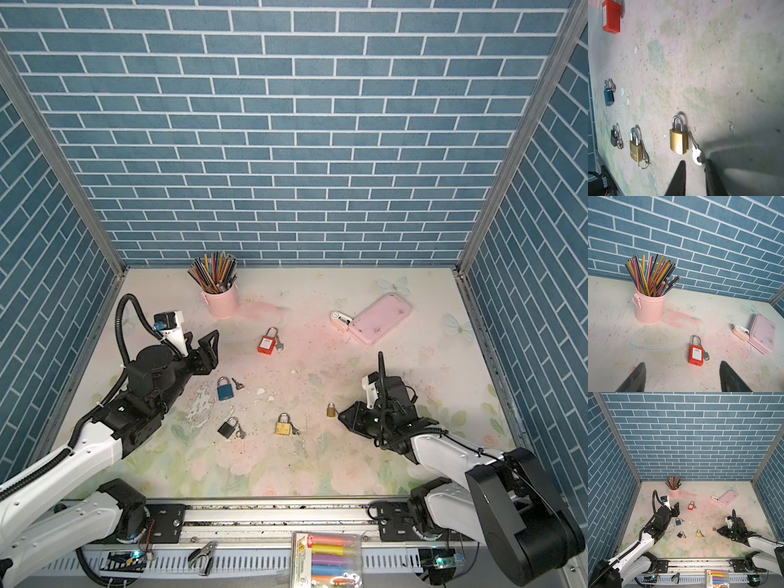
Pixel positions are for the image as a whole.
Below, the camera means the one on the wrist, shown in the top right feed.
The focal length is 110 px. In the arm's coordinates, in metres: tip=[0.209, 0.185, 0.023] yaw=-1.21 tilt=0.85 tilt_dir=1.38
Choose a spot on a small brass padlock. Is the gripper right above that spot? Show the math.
Small brass padlock: pixel (678, 141)
Where the gripper would land: (699, 161)
Error right in the image: about -0.020 m
Error up in the image: about 0.014 m
Image right, in the arm's axes = (cos(yaw), sin(yaw)) = (cos(-1.21), sin(-1.21)) = (0.353, -0.936)
Image up, in the arm's axes = (-sin(yaw), cos(yaw)) = (0.936, 0.353)
Move = error right * image right + error up * image up = -0.020 * (0.353, -0.936) + 0.014 * (0.936, 0.353) = (0.006, 0.024) m
Goal = tip + move = (0.209, 0.185) + (0.006, 0.024) = (0.215, 0.209) m
Distance to move = sqrt(0.006^2 + 0.024^2) = 0.025 m
Lined up (within 0.02 m)? 0.025 >= 0.02, so no
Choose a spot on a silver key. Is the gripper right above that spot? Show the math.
Silver key: pixel (696, 152)
Where the gripper would land: (699, 161)
Error right in the image: about -0.004 m
Error up in the image: about 0.006 m
Image right, in the arm's axes = (cos(yaw), sin(yaw)) = (cos(-1.21), sin(-1.21)) = (0.353, -0.936)
Image up, in the arm's axes = (-sin(yaw), cos(yaw)) = (0.936, 0.353)
Move = error right * image right + error up * image up = -0.004 * (0.353, -0.936) + 0.006 * (0.936, 0.353) = (0.004, 0.006) m
Goal = tip + move = (0.209, 0.185) + (0.004, 0.006) = (0.213, 0.191) m
Distance to move = sqrt(0.004^2 + 0.006^2) = 0.007 m
Lined up (within 0.02 m)? 0.007 < 0.02, so yes
